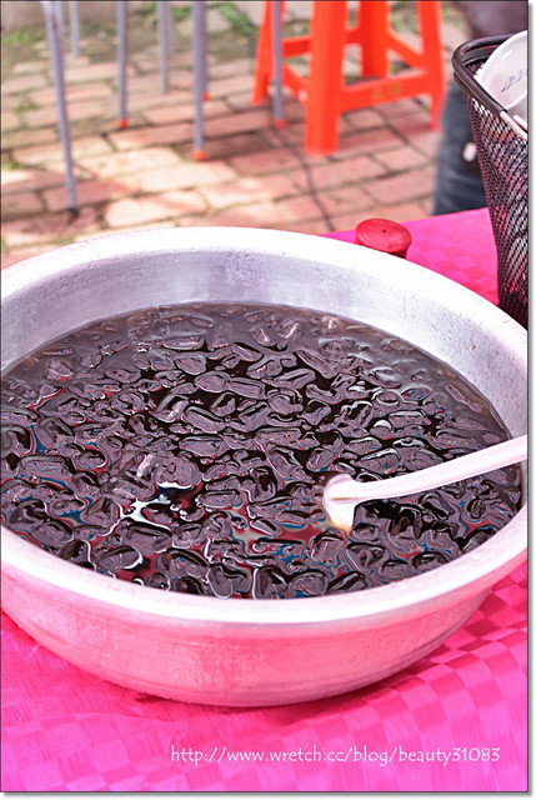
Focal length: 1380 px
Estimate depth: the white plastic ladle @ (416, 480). ~1.0 m
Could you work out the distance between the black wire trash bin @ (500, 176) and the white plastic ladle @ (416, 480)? ~0.4 m
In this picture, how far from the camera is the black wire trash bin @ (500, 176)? ~1.2 m
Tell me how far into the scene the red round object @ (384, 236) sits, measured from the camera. ~1.3 m
